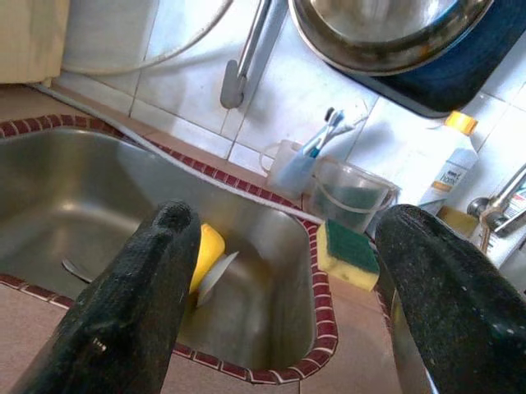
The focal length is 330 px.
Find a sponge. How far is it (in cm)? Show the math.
Location: (346, 256)
Opposite edges: (316, 240), (379, 271)
Apparent size = sqrt((379 - 316)^2 + (271 - 240)^2) = 70 px
Actual size ≈ 8.4 cm
Distance = focal length * actual size / apparent size = 330 * 8.4 / 70 = 39.6 cm
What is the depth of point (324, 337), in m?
0.289
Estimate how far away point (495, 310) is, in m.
0.059
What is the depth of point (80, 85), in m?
0.561
